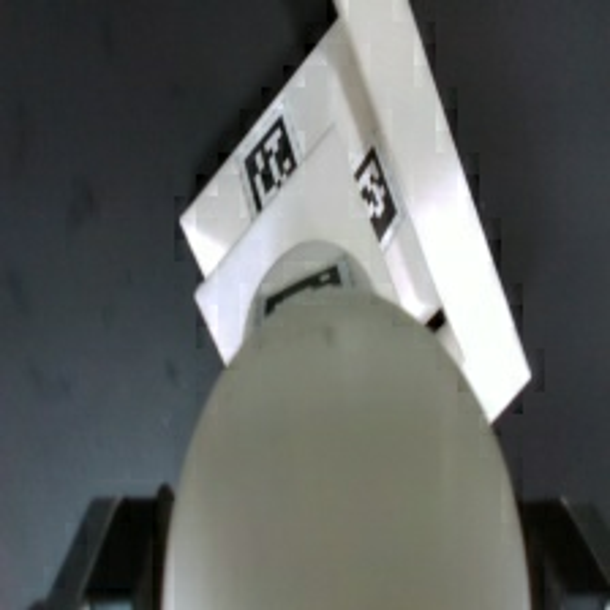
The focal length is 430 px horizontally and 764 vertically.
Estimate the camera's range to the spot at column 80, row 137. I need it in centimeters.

19.6 cm

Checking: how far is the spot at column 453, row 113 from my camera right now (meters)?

0.190 m

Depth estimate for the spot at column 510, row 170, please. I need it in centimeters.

19.3 cm

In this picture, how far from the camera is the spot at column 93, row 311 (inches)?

8.3 in

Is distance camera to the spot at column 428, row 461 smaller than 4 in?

yes

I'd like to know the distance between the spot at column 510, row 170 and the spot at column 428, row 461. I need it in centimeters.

15.4 cm

